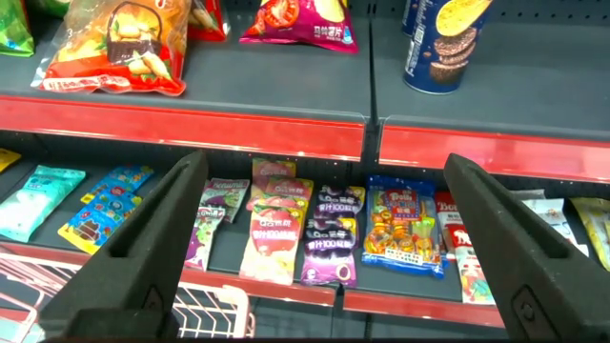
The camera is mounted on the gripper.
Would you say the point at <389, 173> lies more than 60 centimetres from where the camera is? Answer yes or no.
Yes
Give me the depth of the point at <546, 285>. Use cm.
7.4 centimetres
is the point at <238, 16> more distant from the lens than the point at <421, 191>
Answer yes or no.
No
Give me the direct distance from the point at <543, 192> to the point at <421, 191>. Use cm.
27.8 centimetres
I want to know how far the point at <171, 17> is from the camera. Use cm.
37.7 centimetres
